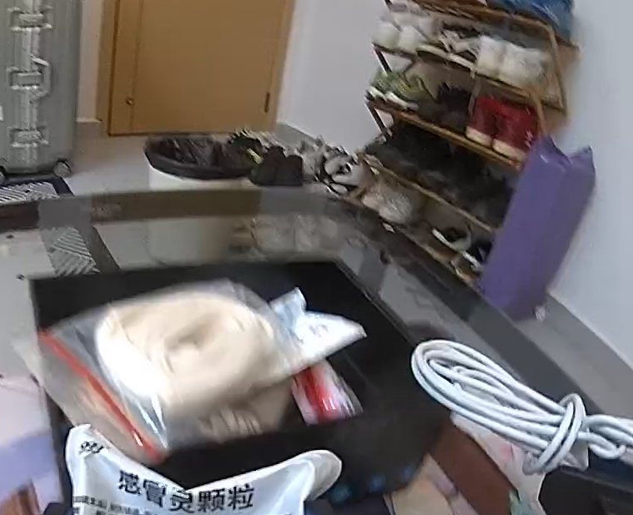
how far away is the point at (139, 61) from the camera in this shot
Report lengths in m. Around 2.143 metres
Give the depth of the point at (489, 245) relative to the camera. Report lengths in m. Around 1.623 metres
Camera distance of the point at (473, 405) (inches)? Around 6.4 inches
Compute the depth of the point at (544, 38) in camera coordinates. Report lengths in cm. Around 133.4 centimetres
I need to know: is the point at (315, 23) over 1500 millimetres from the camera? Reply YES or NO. YES
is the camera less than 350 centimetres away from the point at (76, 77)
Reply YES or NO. YES
